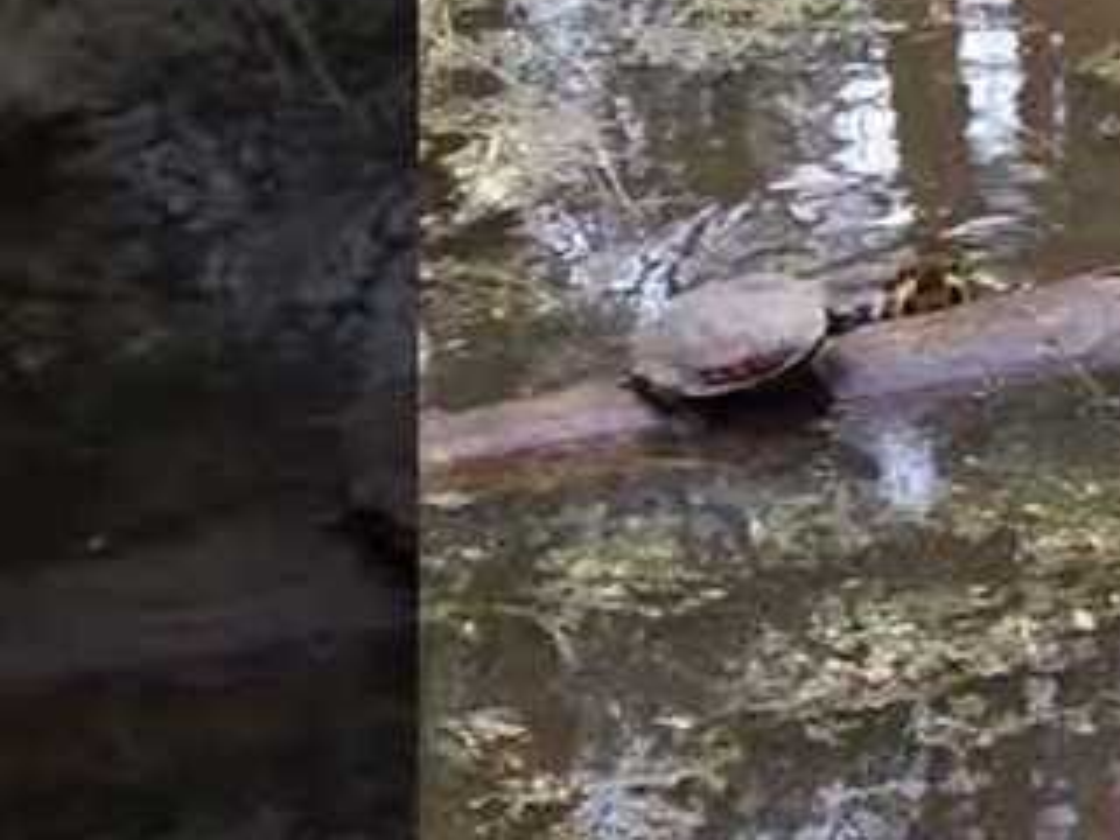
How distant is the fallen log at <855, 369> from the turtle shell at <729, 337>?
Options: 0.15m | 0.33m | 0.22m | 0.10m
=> 0.15m
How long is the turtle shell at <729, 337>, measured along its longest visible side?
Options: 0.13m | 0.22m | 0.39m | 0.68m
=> 0.22m
